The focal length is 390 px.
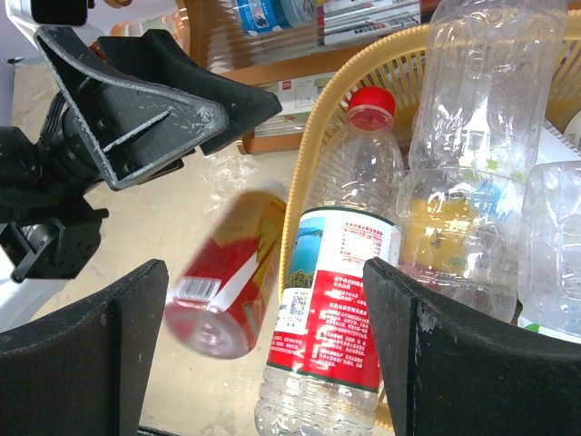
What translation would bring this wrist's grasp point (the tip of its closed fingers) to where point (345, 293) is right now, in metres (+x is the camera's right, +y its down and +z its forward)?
(0.038, 0.021, 0.052)

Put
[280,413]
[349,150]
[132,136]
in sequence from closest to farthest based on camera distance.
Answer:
[280,413] → [132,136] → [349,150]

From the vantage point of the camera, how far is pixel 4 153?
0.27 m

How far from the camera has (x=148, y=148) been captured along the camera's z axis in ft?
0.74

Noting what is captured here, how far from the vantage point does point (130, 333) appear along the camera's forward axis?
0.11 m

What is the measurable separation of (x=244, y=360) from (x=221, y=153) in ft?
1.07

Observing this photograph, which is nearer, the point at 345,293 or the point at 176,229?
the point at 345,293

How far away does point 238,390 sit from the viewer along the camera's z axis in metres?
0.59

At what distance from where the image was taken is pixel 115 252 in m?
0.70

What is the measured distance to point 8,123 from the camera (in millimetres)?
882

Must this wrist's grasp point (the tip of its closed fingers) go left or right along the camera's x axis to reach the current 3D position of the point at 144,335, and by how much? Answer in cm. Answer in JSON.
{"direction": "left", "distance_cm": 3.5}

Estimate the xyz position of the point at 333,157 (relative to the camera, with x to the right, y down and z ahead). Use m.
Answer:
(0.027, -0.039, 0.254)

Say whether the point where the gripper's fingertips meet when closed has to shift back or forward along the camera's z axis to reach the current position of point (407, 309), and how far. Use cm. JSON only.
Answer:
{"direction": "back", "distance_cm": 4.5}

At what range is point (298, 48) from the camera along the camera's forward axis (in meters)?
0.43

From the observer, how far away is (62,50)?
0.693 ft

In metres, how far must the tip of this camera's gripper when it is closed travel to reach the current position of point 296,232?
0.11

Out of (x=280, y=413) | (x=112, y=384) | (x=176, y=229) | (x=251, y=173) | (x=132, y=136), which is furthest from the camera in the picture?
(x=176, y=229)

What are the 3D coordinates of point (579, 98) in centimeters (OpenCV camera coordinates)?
(19.3, -8.0, 27.1)

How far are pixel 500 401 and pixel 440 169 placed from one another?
0.16 meters

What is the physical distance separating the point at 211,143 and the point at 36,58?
80.2 centimetres

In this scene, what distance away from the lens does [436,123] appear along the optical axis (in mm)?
213

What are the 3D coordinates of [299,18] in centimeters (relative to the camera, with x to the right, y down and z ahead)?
(0.8, -20.1, 39.7)

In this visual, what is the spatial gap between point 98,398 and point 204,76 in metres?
0.23

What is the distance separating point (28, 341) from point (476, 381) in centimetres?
8.2

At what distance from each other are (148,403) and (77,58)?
24.10 inches

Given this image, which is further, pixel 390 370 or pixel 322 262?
pixel 322 262

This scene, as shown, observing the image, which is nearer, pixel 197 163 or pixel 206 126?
pixel 206 126
